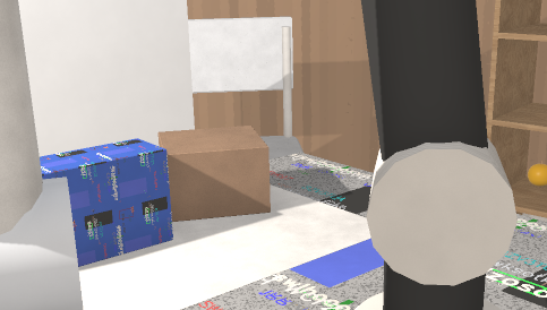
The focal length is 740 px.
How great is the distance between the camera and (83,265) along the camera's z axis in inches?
28.57

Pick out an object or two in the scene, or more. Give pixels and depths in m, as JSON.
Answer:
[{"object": "box", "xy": [216, 172], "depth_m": 0.833}]

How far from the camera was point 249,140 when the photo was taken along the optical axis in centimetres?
86.5

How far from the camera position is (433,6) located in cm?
43.9

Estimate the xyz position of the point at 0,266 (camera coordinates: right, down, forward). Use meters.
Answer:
(-0.141, 0.058, 0.384)

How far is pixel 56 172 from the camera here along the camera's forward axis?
2.265 ft

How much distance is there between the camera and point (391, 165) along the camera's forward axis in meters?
0.456

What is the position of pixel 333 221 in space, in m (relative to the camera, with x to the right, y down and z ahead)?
(0.067, 0.074, 0.828)

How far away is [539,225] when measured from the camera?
2.620 ft

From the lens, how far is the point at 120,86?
48.78 inches

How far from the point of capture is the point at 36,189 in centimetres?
40.2
